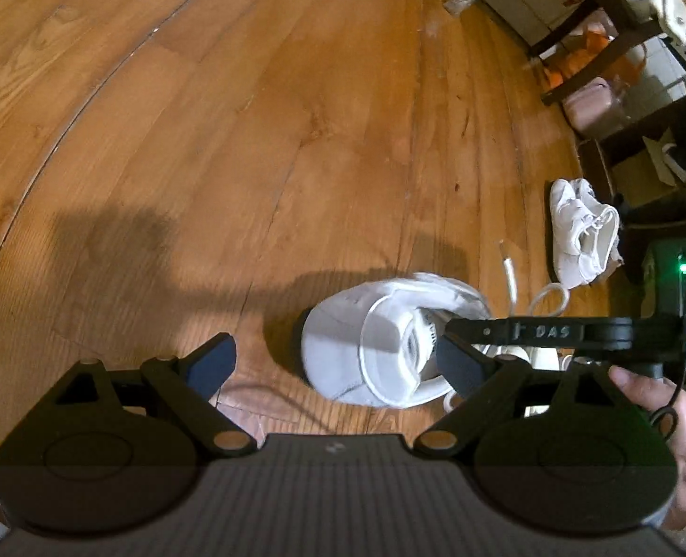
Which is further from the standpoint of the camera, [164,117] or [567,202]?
[567,202]

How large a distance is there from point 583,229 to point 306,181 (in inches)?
20.63

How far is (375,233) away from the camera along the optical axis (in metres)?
0.38

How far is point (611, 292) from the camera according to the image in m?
0.82

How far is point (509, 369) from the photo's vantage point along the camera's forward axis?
90mm

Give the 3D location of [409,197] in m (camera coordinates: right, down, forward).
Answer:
(0.082, -0.099, 0.419)

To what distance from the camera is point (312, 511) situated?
4.6 centimetres

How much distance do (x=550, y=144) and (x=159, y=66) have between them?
0.92 m

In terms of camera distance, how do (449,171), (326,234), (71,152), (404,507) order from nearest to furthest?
(404,507)
(71,152)
(326,234)
(449,171)

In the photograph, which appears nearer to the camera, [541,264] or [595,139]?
[541,264]

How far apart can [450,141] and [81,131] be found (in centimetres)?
49.4

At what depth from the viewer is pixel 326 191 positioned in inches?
13.95

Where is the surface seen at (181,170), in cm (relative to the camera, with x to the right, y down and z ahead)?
(-14.3, -9.6, 27.9)

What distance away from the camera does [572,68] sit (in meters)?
0.99

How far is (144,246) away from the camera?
25.1 cm

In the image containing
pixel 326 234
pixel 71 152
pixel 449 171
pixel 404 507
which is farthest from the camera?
pixel 449 171

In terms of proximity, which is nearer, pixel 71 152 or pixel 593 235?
pixel 71 152

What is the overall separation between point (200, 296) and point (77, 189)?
14.6cm

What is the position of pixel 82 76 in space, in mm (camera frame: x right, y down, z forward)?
(-262, -203, 235)

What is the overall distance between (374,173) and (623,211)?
0.87 metres

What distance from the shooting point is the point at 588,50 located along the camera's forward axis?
0.94 m

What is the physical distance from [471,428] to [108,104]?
14.47 inches

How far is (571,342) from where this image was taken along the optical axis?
178 mm
